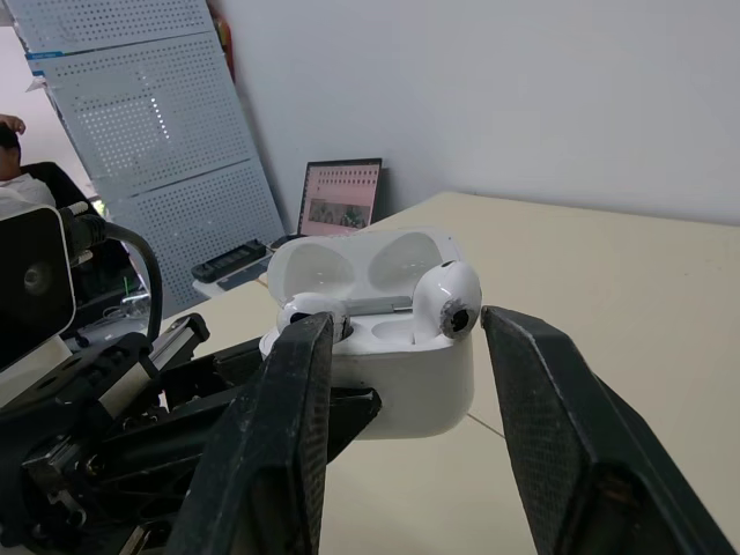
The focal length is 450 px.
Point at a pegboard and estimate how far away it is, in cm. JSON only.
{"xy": [52, 26], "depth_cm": 101.3}
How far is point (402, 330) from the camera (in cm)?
11.8
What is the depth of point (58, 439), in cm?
11.0
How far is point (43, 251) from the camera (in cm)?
12.7
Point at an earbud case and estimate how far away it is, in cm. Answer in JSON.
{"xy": [371, 271], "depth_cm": 12.7}
